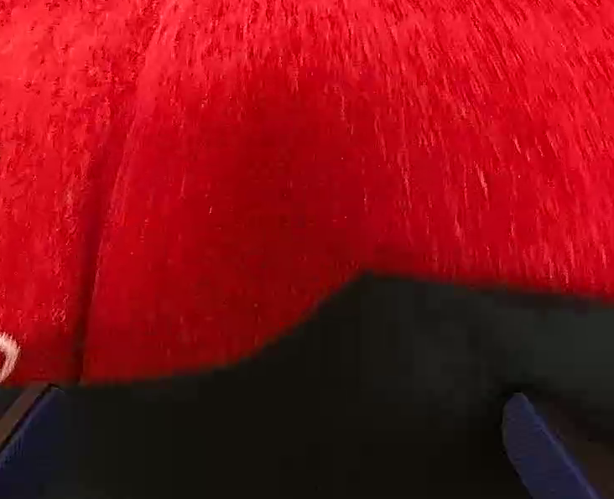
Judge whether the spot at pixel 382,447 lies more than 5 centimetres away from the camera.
yes

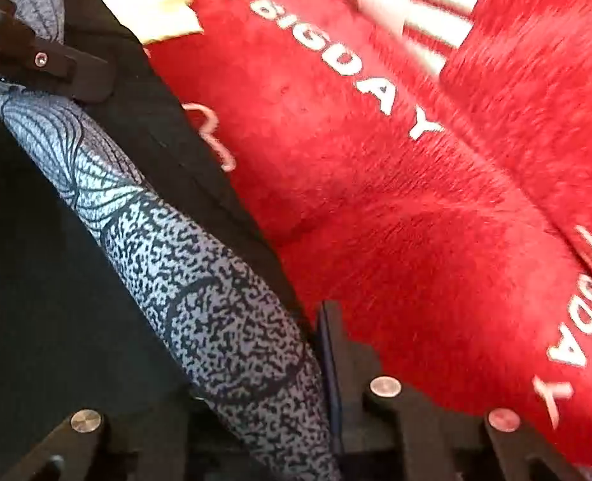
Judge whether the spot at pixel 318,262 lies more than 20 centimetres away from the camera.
yes

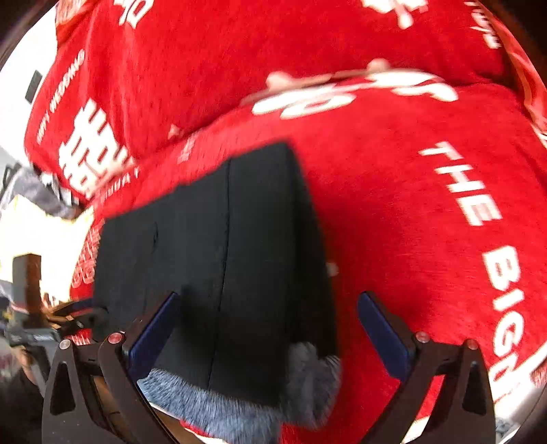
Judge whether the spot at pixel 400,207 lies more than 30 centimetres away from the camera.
no

